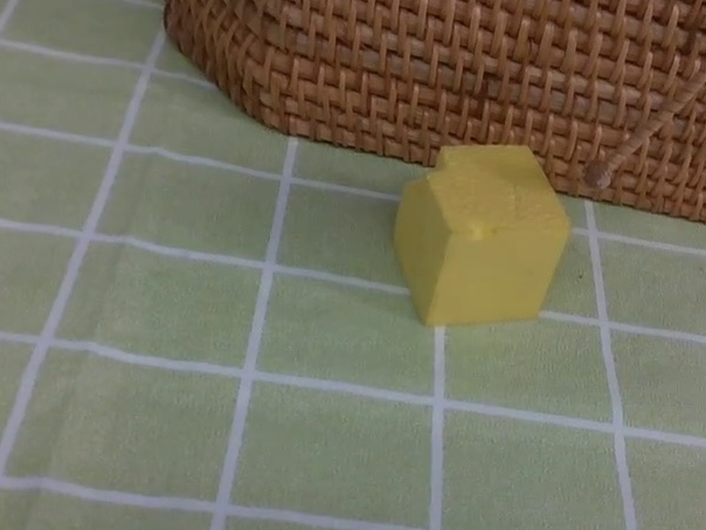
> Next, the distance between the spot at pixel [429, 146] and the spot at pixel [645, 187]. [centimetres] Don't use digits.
seven centimetres
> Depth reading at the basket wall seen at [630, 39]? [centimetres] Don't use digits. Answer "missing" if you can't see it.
twenty-nine centimetres
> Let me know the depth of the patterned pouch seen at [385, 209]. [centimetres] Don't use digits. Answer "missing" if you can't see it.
missing
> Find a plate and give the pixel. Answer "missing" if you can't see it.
missing
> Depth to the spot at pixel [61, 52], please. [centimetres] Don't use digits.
thirty-three centimetres
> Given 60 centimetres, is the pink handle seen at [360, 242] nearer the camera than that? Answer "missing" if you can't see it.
missing
